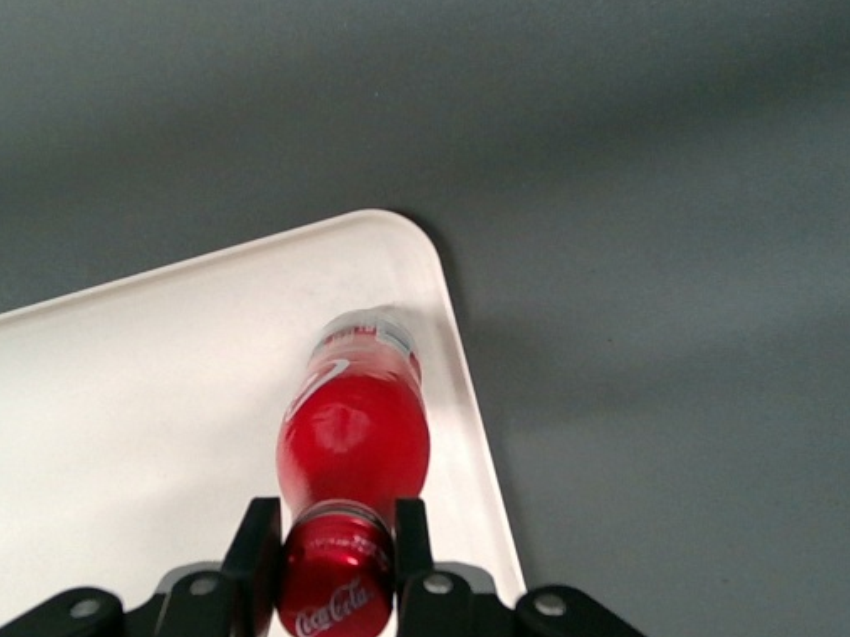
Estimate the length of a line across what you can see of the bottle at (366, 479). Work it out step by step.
Real span ≈ 4.1 cm
Edges: (279, 479), (424, 479)
Apparent span = 424 - 279 = 145 px
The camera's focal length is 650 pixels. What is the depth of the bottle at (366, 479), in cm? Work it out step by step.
Distance from the camera = focal length × real span / apparent span = 650 × 4.1 / 145 = 18.4 cm
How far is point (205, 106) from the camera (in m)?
0.32
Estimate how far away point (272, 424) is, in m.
0.34
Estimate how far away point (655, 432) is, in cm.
32.3
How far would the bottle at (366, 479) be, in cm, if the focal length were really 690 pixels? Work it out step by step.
Distance from the camera = focal length × real span / apparent span = 690 × 4.1 / 145 = 19.5 cm
